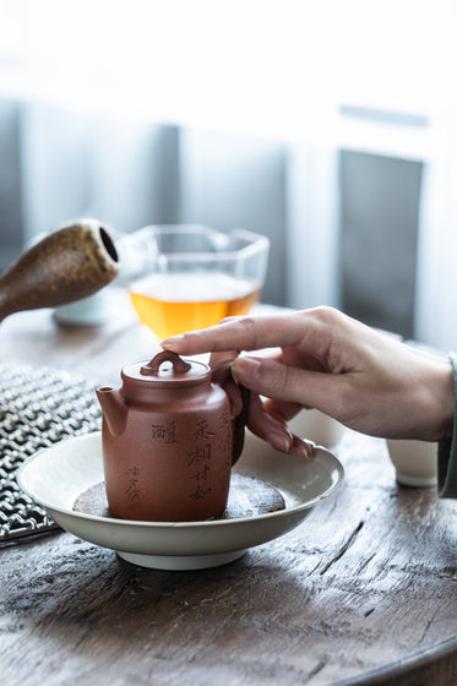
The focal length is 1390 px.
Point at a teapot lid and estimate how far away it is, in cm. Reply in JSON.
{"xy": [167, 371], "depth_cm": 76.2}
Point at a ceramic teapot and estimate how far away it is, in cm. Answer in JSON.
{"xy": [169, 440], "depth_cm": 74.0}
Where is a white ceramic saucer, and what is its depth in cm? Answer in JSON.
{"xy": [177, 538], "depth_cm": 73.3}
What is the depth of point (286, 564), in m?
0.786
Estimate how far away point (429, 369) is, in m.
0.837
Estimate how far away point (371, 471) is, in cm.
93.9
